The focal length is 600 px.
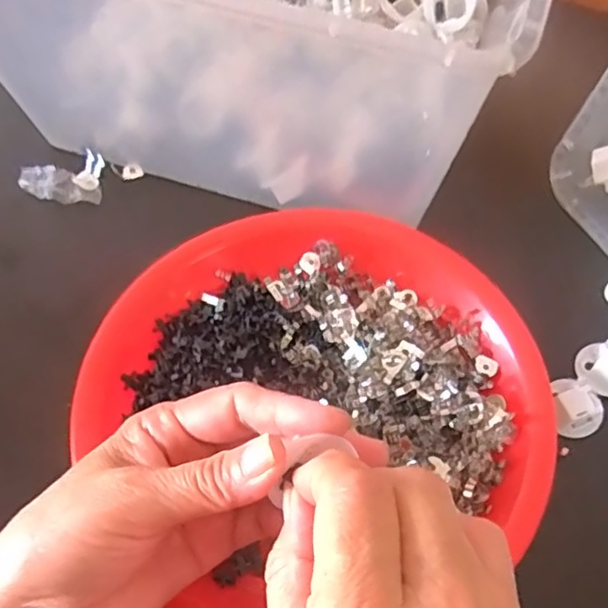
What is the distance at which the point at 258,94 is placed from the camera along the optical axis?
0.401 m

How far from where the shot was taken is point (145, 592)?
0.683ft

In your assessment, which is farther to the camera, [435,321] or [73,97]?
[73,97]

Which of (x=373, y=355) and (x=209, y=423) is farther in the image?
(x=373, y=355)

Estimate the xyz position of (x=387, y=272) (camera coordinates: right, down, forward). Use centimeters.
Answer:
(4.7, -1.6, 35.2)

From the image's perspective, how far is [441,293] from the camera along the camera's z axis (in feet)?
1.121

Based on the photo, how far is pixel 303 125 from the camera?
0.400 meters

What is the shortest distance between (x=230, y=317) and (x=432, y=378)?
11.3cm

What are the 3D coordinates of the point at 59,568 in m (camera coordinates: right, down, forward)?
(-0.080, 0.086, 0.184)

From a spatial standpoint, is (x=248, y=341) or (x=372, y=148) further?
(x=372, y=148)

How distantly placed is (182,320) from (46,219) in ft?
0.407

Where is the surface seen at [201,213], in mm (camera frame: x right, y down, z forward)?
(-64, -53, 394)

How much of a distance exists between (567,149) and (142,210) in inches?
10.28

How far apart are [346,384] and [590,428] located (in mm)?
132

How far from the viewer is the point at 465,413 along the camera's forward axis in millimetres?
294

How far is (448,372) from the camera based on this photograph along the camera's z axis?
12.16 inches

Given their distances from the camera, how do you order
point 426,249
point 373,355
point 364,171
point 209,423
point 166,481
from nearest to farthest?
point 166,481
point 209,423
point 373,355
point 426,249
point 364,171

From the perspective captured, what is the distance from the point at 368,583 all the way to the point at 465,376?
197 mm

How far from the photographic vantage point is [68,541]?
185mm

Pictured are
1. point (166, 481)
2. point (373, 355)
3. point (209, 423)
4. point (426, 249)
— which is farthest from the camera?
point (426, 249)

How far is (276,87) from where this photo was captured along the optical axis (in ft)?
1.336

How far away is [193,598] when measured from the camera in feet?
0.828
